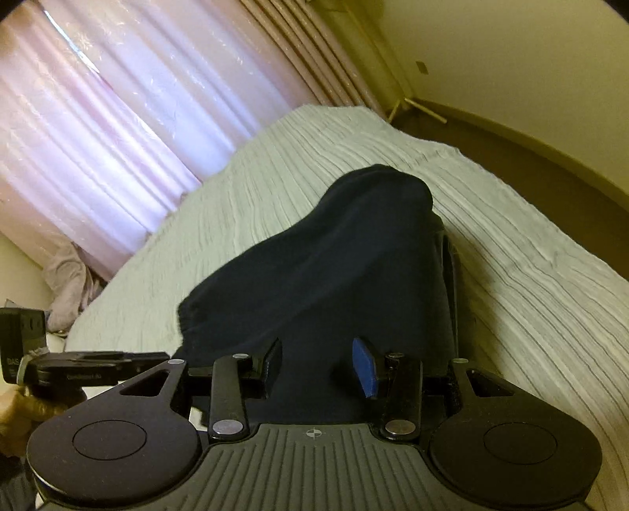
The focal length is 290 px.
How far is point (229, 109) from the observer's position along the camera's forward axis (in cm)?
148.1

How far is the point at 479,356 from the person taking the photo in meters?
0.254

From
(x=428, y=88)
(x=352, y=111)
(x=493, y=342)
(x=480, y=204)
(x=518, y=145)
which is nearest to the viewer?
(x=493, y=342)

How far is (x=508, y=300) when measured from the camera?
10.43 inches

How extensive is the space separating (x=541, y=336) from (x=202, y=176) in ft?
5.969

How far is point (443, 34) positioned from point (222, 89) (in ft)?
4.107

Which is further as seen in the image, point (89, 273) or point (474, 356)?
point (89, 273)

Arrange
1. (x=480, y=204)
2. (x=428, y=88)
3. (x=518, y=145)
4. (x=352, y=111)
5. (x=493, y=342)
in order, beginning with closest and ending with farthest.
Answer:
1. (x=493, y=342)
2. (x=480, y=204)
3. (x=352, y=111)
4. (x=518, y=145)
5. (x=428, y=88)

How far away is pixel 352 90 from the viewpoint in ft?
5.159

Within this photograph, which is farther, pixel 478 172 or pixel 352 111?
pixel 352 111

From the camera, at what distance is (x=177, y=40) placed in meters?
1.121

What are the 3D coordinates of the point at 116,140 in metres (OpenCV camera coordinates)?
(-1.136, -0.727, 1.340)

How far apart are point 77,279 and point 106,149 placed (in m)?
0.905

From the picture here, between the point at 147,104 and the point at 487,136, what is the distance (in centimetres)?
191.4

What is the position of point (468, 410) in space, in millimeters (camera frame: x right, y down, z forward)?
(40, 37, 59)

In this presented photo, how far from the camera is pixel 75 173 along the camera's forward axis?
132.6 centimetres

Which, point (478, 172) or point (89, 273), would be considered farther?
point (89, 273)

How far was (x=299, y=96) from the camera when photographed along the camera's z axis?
1530 millimetres

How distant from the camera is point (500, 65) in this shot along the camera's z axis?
87.2cm

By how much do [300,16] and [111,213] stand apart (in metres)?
1.687

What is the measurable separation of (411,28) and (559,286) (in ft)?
5.653

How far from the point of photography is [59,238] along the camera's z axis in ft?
4.905

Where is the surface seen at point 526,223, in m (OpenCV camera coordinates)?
(0.285, -0.053, 0.302)
